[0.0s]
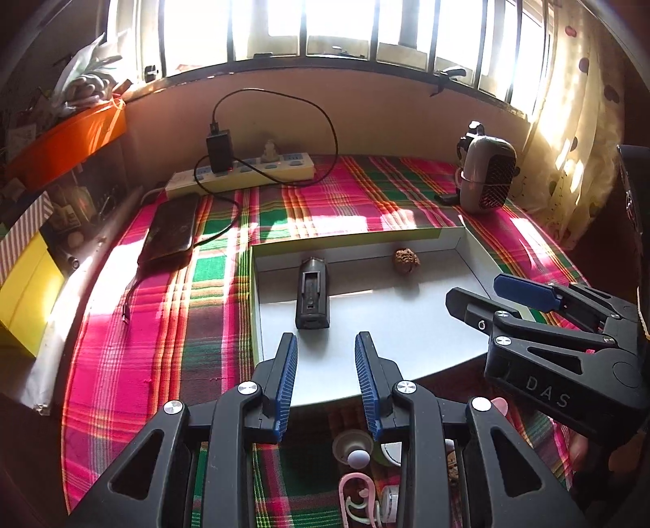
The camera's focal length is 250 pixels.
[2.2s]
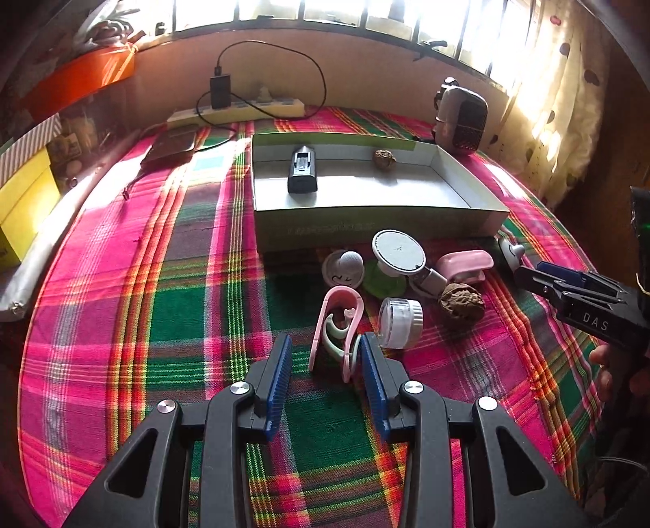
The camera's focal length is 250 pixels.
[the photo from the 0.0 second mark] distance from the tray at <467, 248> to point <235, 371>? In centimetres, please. 27.5
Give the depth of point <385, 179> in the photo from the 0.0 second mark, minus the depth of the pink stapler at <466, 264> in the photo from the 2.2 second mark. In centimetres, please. 26.4
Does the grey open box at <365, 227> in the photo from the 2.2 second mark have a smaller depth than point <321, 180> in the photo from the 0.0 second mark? Yes
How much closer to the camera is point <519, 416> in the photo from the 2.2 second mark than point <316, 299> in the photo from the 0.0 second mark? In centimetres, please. 9.3
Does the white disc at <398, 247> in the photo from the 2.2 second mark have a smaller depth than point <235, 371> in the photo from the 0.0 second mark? Yes
